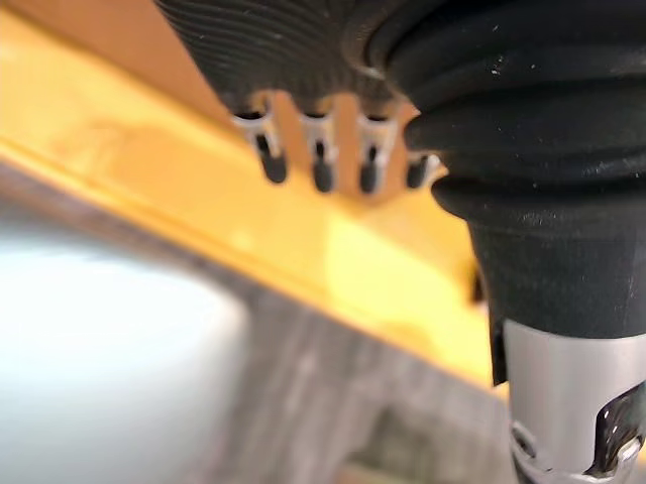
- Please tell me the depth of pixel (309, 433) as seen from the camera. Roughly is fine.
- Depth: 0.59 metres.
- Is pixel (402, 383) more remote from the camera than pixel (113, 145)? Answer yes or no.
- yes
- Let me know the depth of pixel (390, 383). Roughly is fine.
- About 0.69 metres.
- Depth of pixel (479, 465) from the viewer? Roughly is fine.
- Pixel (479, 465) sits about 0.77 metres away.
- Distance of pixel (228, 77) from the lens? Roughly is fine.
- I'd estimate 0.09 metres.
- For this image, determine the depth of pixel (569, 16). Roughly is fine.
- 0.04 metres, roughly.
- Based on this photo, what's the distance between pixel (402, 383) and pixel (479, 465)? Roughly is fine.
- ~0.33 metres
